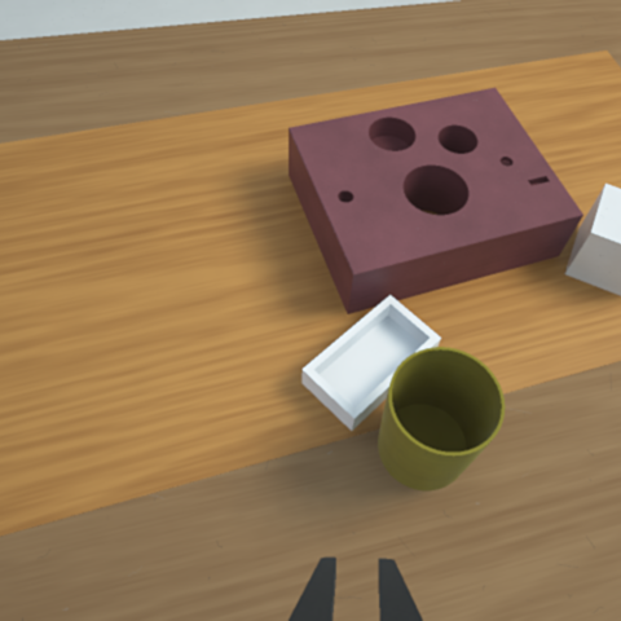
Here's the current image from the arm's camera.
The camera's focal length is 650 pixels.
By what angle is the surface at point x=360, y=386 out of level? about 0°
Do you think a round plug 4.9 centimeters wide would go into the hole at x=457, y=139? no
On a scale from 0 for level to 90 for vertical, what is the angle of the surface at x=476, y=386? about 88°
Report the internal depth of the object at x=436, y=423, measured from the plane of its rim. about 6.1 centimeters
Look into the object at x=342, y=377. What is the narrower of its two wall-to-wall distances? about 3.1 centimeters
